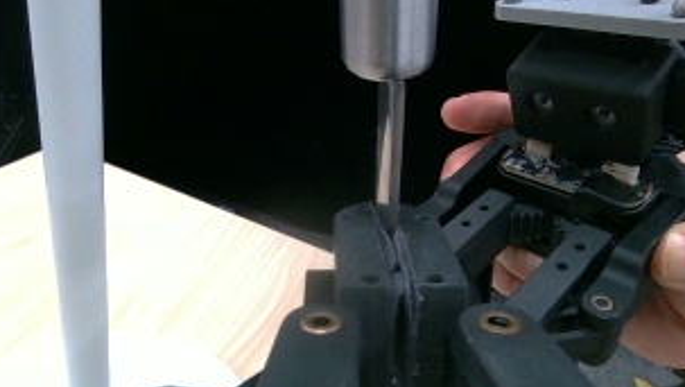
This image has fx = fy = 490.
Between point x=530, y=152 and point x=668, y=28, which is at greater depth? point x=530, y=152
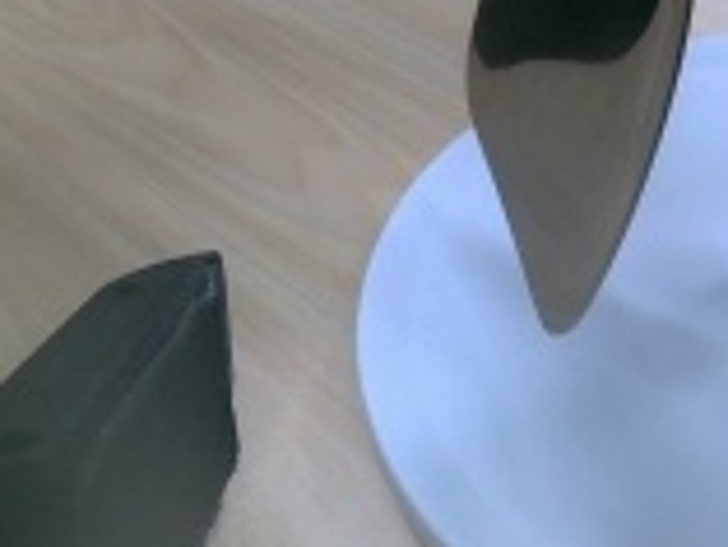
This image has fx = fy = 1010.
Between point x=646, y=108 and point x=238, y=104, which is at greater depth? point x=238, y=104
